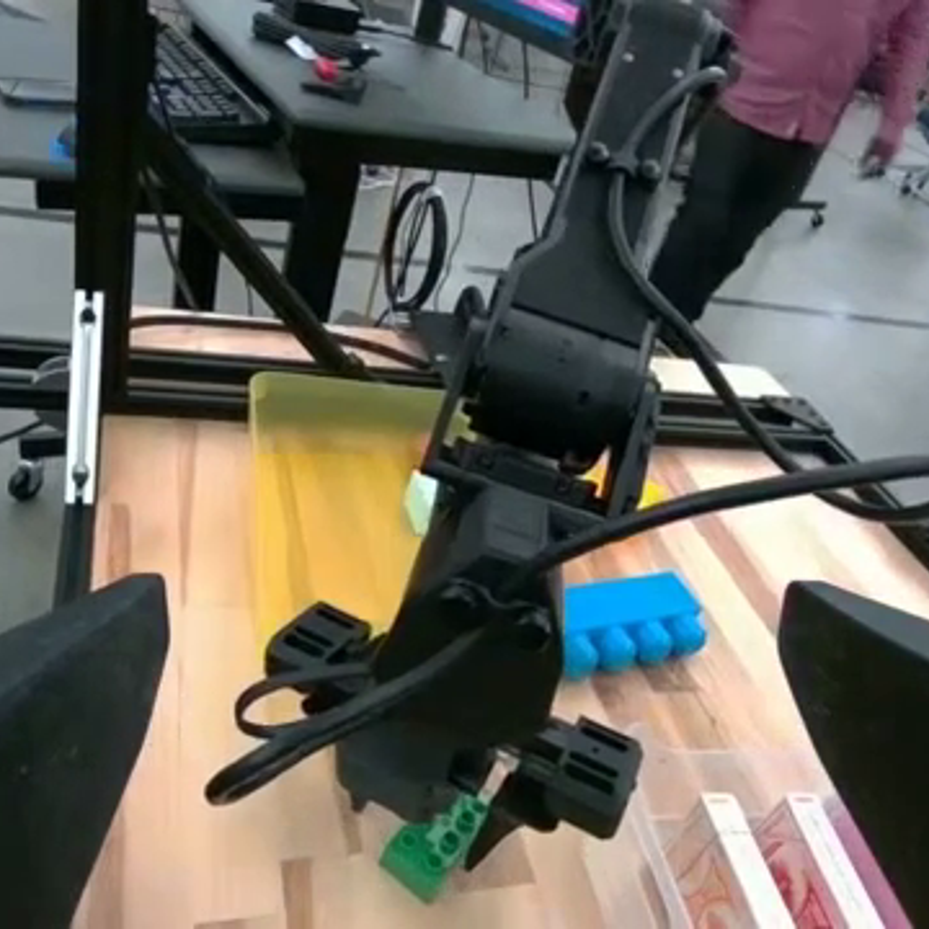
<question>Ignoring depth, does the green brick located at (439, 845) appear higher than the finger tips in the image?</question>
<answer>No.</answer>
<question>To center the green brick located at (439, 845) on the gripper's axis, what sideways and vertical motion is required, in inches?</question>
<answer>The alignment correction needed for the green brick located at (439, 845) in the gripper frame is 0.4 in to the right and 10.6 in down.</answer>
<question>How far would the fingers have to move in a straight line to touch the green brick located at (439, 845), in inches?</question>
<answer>The fingertips are 14.0 in from the green brick located at (439, 845).</answer>
